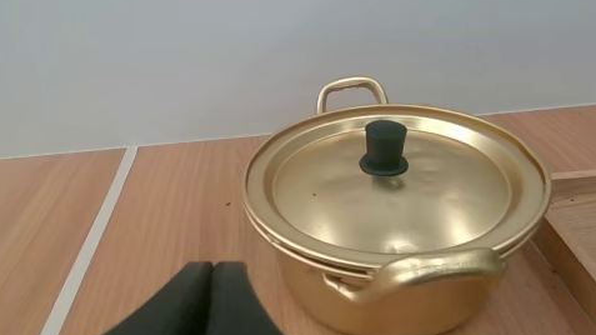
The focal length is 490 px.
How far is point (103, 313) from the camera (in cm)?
30.3
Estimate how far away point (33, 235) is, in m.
0.382
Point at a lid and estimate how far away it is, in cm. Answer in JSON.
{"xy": [360, 186], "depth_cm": 26.3}
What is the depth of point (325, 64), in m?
0.459
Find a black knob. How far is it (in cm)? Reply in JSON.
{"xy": [385, 161], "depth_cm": 26.9}
